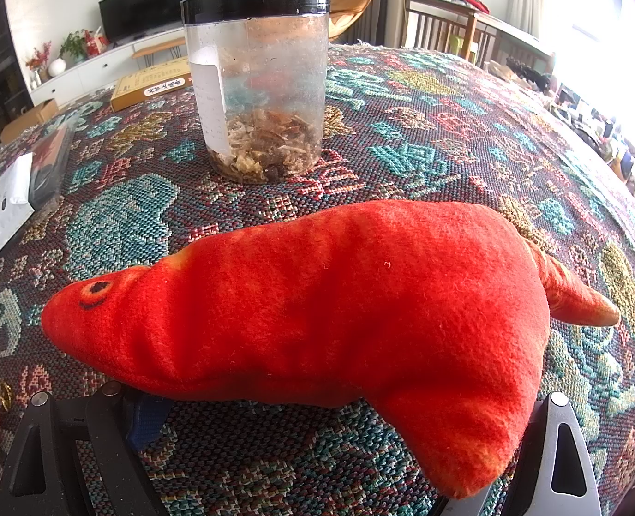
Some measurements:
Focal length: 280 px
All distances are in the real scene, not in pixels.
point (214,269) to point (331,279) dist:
3 cm.
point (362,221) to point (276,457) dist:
9 cm.
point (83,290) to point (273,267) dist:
6 cm.
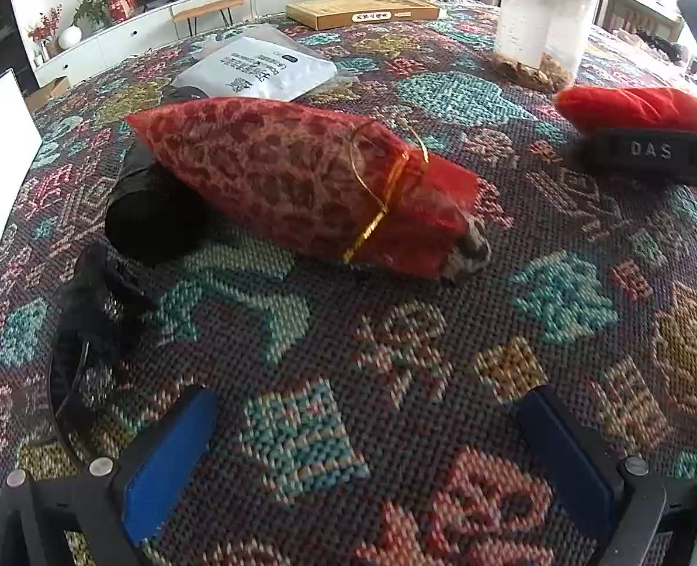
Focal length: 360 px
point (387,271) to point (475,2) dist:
70 cm.
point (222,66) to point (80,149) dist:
15 cm.
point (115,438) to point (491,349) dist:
14 cm.
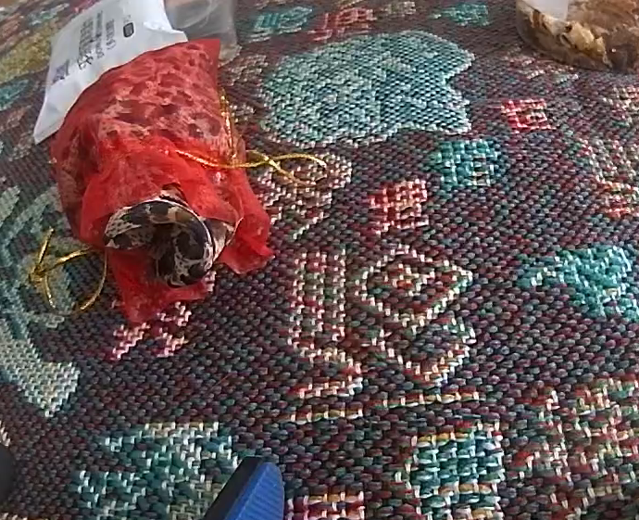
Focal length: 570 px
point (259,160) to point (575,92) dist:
13 cm.
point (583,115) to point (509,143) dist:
4 cm.
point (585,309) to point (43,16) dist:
55 cm.
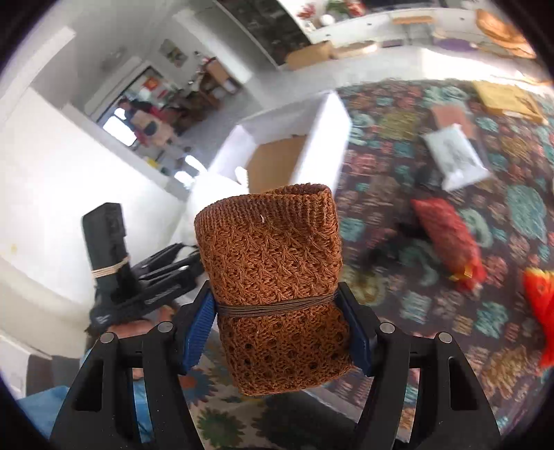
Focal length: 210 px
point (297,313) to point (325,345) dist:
2 cm.
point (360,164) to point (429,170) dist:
13 cm.
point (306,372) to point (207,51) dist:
490 cm.
